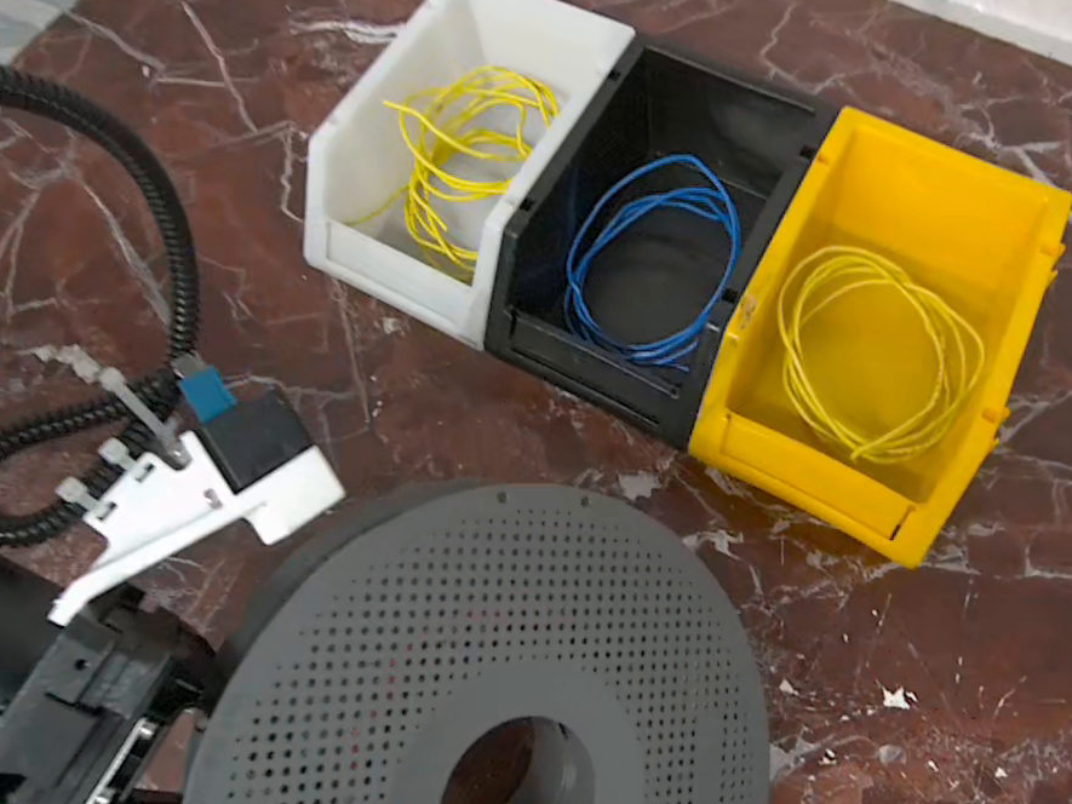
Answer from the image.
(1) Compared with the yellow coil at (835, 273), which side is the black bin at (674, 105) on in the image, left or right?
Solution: left
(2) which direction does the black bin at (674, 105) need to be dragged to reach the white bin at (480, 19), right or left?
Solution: left
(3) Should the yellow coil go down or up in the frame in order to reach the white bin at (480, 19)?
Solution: up
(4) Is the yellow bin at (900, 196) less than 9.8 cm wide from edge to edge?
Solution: Nope
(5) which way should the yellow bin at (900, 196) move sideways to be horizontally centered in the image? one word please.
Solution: left
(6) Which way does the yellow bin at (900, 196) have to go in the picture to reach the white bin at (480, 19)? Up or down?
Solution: up
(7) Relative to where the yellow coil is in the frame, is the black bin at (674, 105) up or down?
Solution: up
